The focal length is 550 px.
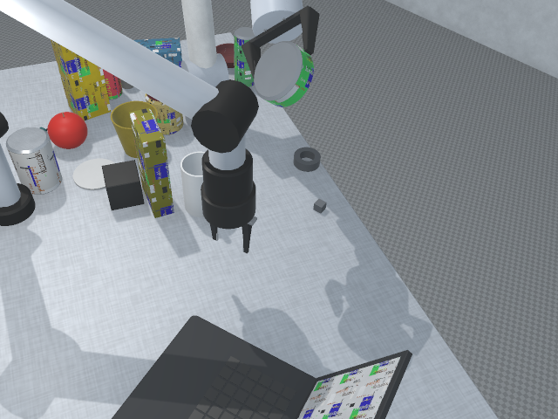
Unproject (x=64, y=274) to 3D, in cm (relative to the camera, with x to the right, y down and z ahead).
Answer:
(-36.3, 11.0, 93.4)

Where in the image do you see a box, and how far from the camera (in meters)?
(152, 161), 0.934 meters

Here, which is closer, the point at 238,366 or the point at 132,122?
the point at 238,366

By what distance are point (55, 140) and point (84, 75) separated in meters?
0.151

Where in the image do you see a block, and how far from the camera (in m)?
[123, 185], 1.003 m

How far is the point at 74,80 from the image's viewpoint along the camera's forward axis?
1.141 m

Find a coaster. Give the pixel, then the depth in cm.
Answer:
(91, 174), 109.7 cm

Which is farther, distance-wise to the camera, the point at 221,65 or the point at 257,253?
the point at 221,65

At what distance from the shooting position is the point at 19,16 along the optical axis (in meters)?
0.662

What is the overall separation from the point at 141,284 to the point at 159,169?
0.196 m

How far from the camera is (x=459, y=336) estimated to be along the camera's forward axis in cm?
185.1

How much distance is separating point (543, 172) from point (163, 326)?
2.101 metres

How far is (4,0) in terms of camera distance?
0.654m

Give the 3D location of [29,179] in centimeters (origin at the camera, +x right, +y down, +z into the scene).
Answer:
(-46.1, -5.6, 102.3)

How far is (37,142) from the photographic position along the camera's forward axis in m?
0.994

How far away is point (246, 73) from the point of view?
130.1 cm

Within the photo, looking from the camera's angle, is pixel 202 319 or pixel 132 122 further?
pixel 132 122

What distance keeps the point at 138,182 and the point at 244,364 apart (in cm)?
39.4

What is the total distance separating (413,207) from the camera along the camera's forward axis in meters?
2.255

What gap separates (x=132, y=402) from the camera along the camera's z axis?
77.7 cm
